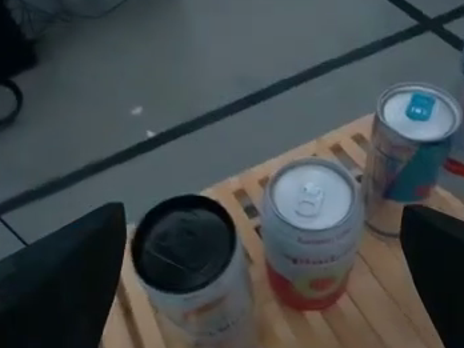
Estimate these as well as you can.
(1) In a mirrored copy of the camera image, which side of the blue can at column 416, row 155 would the pink can at column 311, row 228 appear on: left or right?
A: right
B: left
Solution: A
(2) If the centre marker had to be moved to sit on the pink can at column 311, row 228, should the marker go right or left?
A: right
B: left
Solution: A
